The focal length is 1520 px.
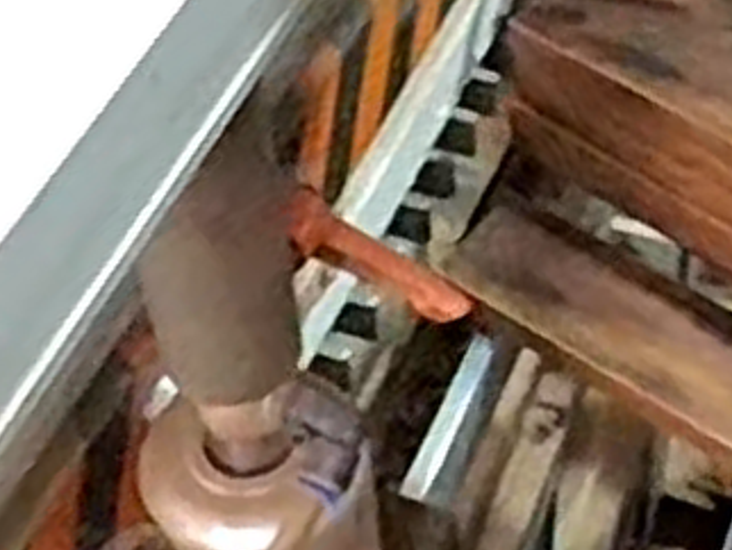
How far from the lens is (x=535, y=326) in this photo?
64.9 cm

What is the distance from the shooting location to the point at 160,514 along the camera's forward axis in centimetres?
44.6

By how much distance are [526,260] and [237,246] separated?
318 millimetres

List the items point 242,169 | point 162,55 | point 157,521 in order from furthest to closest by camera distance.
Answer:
point 157,521
point 242,169
point 162,55

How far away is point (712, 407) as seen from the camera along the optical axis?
61.8 centimetres

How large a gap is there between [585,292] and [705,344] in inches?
2.27

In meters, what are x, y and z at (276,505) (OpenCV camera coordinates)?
(-0.025, 0.065, 0.432)

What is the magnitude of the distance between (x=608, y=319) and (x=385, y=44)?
0.151 metres

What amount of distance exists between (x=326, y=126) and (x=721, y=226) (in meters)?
0.187

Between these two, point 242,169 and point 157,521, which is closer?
point 242,169

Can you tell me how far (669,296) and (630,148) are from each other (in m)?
0.073

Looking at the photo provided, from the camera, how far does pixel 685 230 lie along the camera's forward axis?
68.2cm

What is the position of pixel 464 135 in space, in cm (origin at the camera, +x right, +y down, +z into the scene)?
(5.0, -7.1, 76.8)

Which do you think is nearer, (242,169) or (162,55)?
(162,55)

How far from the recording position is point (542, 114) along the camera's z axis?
0.714 meters

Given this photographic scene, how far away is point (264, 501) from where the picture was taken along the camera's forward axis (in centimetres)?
43.4

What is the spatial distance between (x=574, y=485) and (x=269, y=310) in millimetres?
865

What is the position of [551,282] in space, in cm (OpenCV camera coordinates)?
(8.1, 0.3, 66.1)

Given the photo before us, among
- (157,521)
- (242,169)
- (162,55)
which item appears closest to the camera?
(162,55)

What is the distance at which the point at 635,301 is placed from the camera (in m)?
0.654

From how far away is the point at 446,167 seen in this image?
0.751m

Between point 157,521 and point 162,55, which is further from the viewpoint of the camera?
point 157,521

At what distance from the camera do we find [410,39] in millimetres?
663
